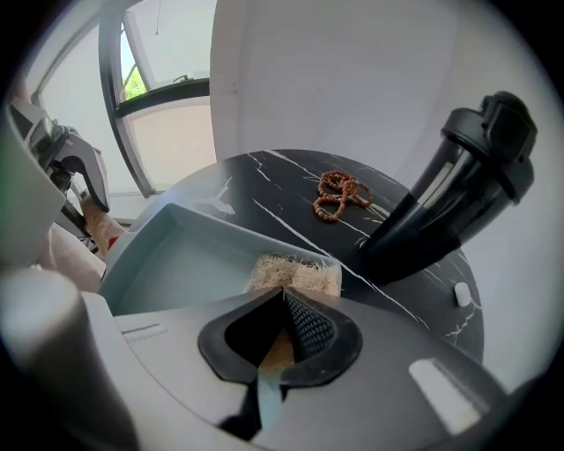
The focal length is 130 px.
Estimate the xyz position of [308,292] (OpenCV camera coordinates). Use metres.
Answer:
(0.021, 0.053, 0.096)

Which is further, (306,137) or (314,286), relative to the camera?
(306,137)

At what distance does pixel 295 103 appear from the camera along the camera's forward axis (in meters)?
0.42

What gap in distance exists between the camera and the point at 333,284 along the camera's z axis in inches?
4.31

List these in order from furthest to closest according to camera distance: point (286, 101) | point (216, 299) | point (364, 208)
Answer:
1. point (286, 101)
2. point (364, 208)
3. point (216, 299)

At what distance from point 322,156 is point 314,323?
408 millimetres

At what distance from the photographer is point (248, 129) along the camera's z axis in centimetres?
48.9

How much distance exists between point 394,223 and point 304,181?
0.17 metres

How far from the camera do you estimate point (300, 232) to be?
17.4 cm

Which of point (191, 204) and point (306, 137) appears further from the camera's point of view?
point (306, 137)

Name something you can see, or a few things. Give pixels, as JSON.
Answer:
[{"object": "black bottle", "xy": [457, 194]}]

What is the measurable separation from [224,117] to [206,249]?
568mm

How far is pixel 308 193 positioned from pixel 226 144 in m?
0.51

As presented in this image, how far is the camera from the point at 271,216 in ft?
0.61

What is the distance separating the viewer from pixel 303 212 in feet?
0.65

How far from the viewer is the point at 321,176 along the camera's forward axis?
0.908 feet

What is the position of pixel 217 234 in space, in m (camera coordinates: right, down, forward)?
(-0.071, 0.012, 0.137)

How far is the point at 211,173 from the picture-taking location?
0.773ft
